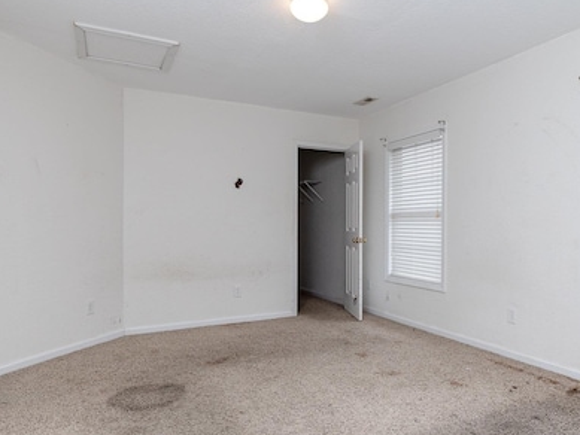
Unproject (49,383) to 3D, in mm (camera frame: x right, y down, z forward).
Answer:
(-1615, 1140, 3279)

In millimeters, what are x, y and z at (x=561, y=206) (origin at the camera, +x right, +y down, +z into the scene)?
(2010, -83, 3124)

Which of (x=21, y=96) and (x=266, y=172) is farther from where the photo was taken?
(x=266, y=172)

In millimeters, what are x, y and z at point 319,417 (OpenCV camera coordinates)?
(178, 1132, 2520)

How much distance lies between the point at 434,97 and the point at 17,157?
3682 mm

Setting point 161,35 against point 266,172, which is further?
point 266,172

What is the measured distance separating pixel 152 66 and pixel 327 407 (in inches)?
125

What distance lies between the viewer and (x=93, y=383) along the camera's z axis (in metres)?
3.25

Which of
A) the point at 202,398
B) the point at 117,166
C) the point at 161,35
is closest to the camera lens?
the point at 202,398

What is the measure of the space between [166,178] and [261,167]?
41.9 inches

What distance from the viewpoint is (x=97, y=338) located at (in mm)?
4396

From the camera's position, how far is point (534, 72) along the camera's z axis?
3.37 m

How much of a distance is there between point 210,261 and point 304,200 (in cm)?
264

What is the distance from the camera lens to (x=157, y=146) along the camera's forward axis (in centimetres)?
492

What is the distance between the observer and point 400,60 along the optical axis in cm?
376

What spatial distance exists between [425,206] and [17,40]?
3780 millimetres

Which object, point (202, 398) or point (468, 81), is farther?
point (468, 81)

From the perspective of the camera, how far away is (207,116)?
16.8 feet

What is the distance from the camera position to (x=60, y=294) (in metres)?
4.02

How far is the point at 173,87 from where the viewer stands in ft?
15.6

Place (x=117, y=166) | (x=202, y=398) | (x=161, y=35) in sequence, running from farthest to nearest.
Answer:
(x=117, y=166), (x=161, y=35), (x=202, y=398)

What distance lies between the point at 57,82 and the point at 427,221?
11.8 feet

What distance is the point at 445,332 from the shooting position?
424 centimetres
